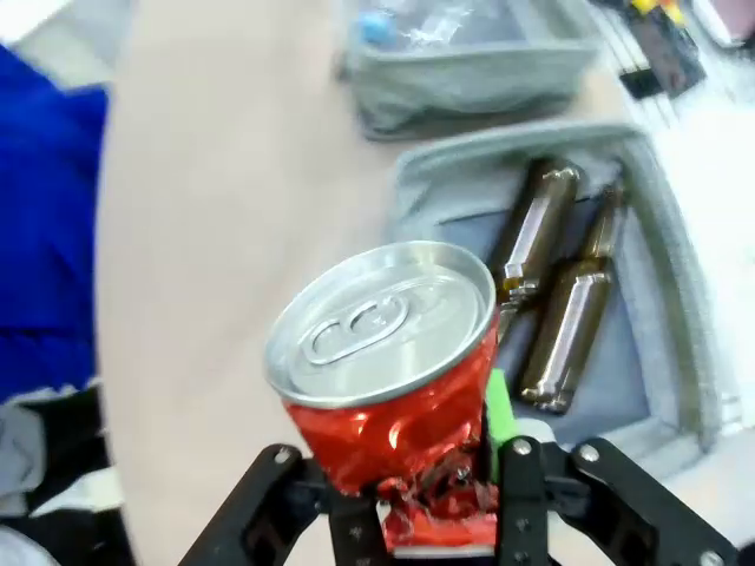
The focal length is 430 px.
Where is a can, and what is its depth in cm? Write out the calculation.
Position in the image: (381, 350)
Endpoints: (293, 420), (494, 299)
Size in the image = √((494 - 293)² + (420 - 299)²) = 235 px
Actual size ≈ 4.8 cm
Distance from the camera = focal length × actual size / size in the image = 430 × 4.8 / 235 = 8.8 cm
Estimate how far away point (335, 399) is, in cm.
7.6
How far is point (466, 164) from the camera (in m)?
0.339
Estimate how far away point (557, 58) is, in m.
0.294
